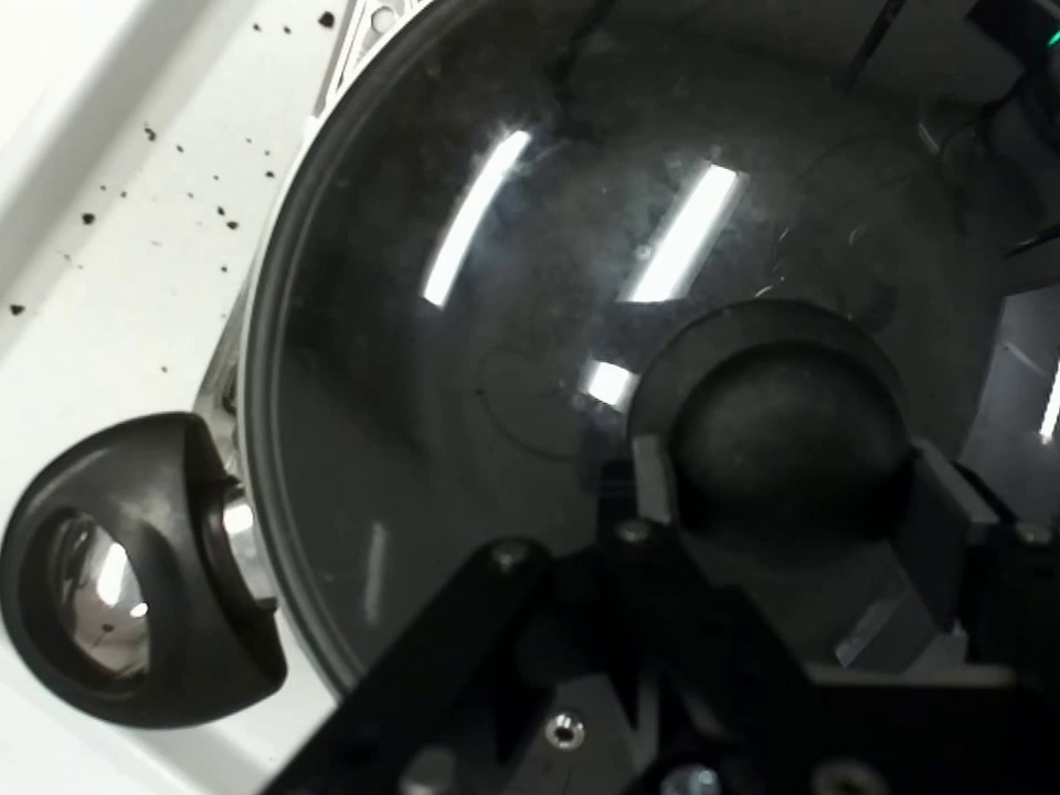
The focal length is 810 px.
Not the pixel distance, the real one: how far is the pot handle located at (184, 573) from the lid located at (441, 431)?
74 mm.
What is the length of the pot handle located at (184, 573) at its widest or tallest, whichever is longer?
78 mm.
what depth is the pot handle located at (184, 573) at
208 mm.
